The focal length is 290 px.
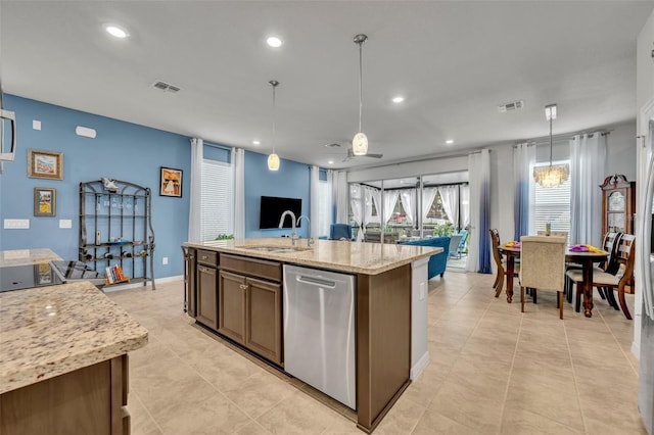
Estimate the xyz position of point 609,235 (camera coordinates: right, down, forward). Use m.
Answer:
(3.93, 0.25, 3.97)

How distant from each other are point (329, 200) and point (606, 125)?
605 centimetres

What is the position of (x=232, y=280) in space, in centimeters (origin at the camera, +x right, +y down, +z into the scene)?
(-82, 54, 248)

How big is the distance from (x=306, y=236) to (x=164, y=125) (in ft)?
14.2

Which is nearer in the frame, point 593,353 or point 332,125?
point 593,353

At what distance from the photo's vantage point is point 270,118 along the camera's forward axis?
4340mm

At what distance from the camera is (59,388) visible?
609 millimetres

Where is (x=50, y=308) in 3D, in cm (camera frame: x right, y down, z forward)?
(-84, 28, 87)

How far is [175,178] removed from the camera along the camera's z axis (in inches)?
200

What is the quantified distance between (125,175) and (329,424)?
4654 millimetres

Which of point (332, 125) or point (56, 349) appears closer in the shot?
point (56, 349)

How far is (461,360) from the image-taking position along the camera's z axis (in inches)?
92.5

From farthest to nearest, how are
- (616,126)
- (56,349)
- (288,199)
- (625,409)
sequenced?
(288,199)
(616,126)
(625,409)
(56,349)

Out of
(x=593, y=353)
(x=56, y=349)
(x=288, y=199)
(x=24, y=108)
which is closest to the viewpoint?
(x=56, y=349)

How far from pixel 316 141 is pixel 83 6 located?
3.87 m

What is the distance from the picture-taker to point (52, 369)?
0.56 metres

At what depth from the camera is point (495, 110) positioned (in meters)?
4.00

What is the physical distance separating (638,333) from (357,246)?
243 centimetres

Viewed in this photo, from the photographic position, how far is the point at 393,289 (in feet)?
6.01

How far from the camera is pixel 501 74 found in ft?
9.76

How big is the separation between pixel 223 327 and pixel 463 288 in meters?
3.77

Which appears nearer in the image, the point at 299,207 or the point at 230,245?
the point at 230,245

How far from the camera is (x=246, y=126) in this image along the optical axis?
15.3 feet
